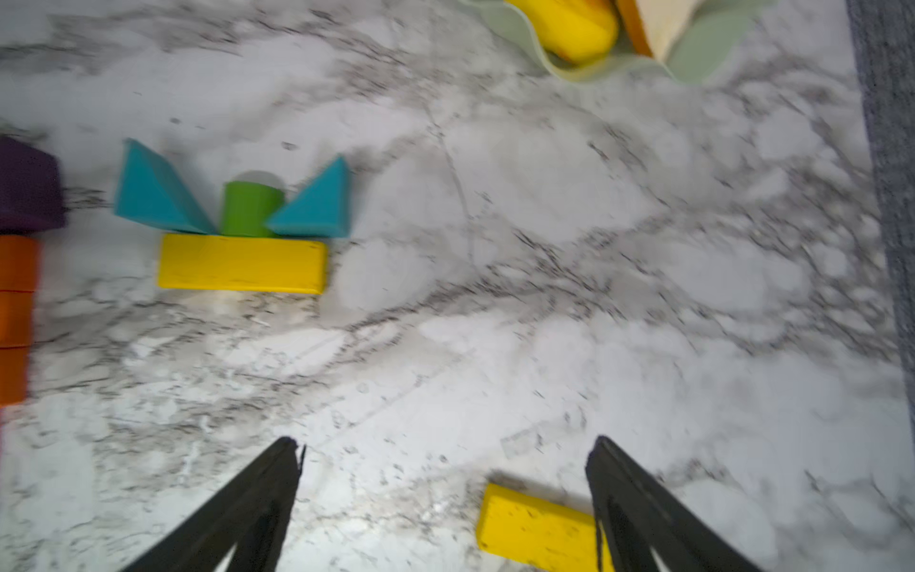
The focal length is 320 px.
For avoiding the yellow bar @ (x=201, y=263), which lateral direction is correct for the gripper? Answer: Right
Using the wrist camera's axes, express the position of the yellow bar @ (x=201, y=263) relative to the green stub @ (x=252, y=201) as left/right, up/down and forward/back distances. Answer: Left by 0.026 m, then down by 0.035 m, then back by 0.006 m
